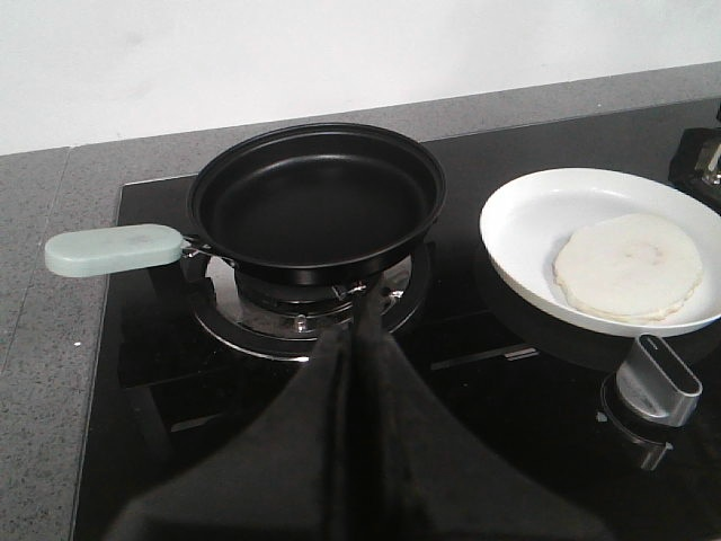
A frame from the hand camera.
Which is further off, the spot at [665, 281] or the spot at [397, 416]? The spot at [665, 281].
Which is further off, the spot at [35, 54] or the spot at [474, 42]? The spot at [474, 42].
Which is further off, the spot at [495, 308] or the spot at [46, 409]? The spot at [495, 308].
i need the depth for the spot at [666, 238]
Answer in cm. 39.3 centimetres.
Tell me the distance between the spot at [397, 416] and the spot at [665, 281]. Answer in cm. 34.4 centimetres.
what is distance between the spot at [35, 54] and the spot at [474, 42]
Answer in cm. 45.2 centimetres.
